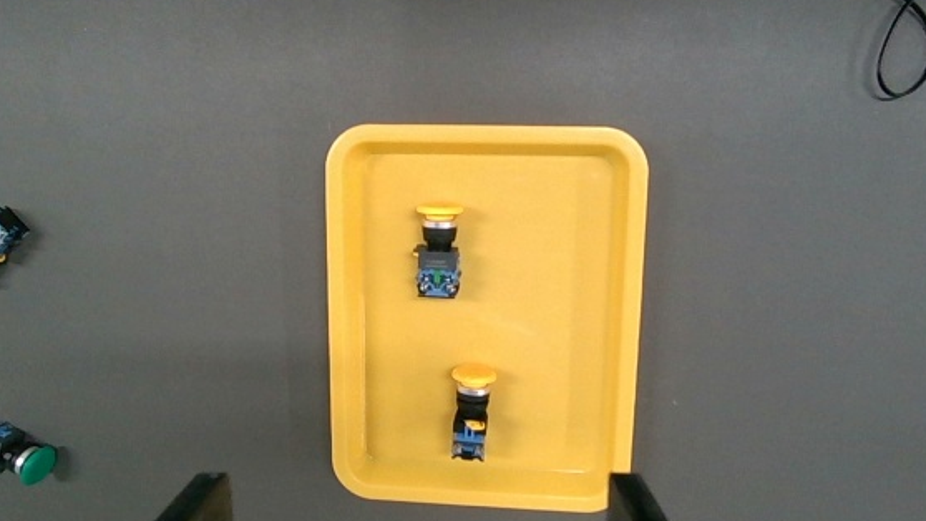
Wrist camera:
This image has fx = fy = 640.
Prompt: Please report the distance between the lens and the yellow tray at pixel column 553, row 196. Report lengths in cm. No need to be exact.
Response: Roughly 55 cm

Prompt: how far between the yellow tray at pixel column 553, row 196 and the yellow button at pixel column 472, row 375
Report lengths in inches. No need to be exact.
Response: Roughly 7 in

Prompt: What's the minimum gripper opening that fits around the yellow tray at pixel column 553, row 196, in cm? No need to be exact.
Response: Roughly 26 cm

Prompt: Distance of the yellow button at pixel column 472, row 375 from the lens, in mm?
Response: Roughly 568 mm

